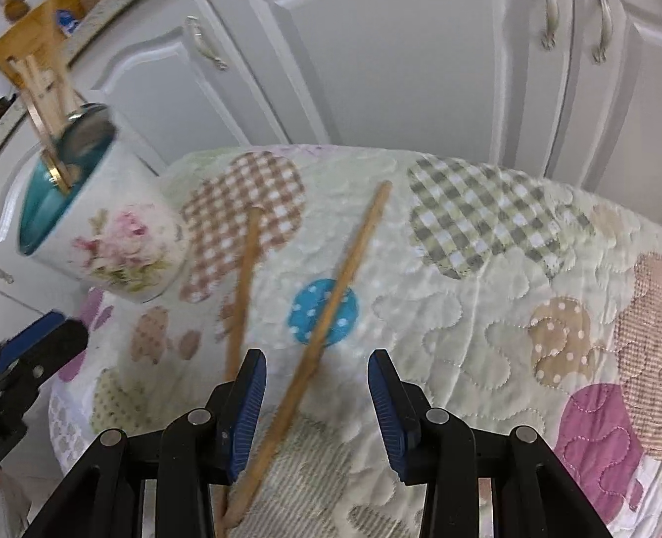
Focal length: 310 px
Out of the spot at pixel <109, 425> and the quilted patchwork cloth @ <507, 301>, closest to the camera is the quilted patchwork cloth @ <507, 301>.
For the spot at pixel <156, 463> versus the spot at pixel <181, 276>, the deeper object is the spot at pixel <181, 276>.
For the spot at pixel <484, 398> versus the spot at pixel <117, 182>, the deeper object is the spot at pixel <117, 182>.
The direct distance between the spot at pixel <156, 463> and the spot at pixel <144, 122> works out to 70cm.
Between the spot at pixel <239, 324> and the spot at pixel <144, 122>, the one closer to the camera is the spot at pixel <239, 324>.
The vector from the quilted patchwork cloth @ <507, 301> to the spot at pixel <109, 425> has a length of 30cm.
